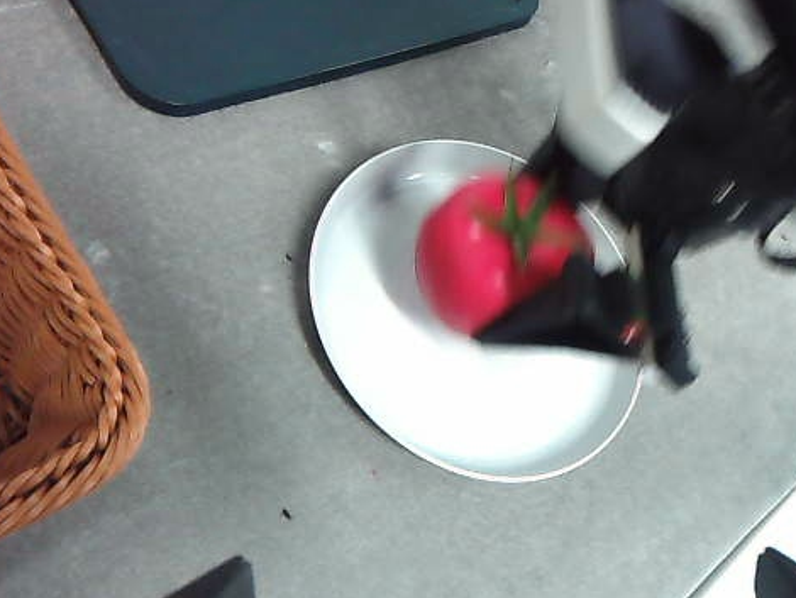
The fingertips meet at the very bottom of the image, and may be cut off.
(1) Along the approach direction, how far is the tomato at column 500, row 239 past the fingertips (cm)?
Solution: Around 22.8 cm.
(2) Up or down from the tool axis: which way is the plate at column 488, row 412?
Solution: Down.
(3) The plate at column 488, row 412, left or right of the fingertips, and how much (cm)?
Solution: Left 1.1 cm.
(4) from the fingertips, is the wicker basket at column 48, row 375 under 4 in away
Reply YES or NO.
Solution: NO.
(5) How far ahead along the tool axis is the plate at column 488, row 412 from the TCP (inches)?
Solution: Around 10.1 in.
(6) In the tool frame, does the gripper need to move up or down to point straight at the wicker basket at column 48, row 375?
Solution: Down.
